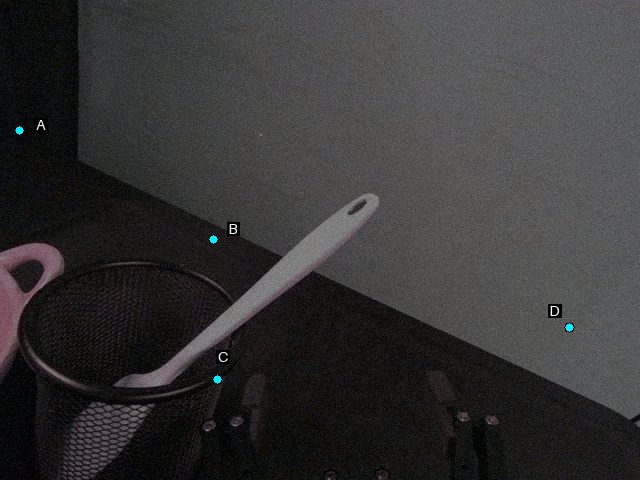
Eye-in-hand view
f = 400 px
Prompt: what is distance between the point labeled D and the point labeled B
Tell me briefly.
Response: About 649mm apart.

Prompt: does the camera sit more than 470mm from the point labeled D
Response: Yep.

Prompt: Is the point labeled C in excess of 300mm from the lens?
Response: Nope.

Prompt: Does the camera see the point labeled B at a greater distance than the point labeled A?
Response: Nope.

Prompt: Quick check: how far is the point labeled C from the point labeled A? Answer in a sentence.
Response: It's about 898mm.

